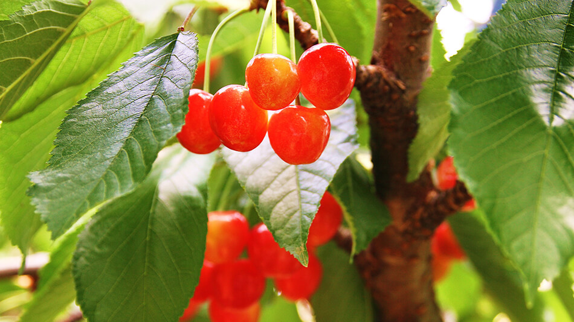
Question: Depth check: which is nearer the camera, the cherry stem seen at (211, 44) or the green leaf seen at (116, 132)?
Answer: green leaf

Question: How far is the red cherry seen at (237, 119) from where the picture was taken, in inches?
Answer: 7.2

Question: 18in — is the point at (234, 266) closer than that to the camera?
Answer: Yep

Question: Depth-wise, how much farther is the point at (401, 201) than the point at (481, 106), in inches?
Answer: 4.3

Question: What's the distance between the red cherry seen at (237, 119) and the cherry stem seen at (211, 44), in inches?
Answer: 1.7

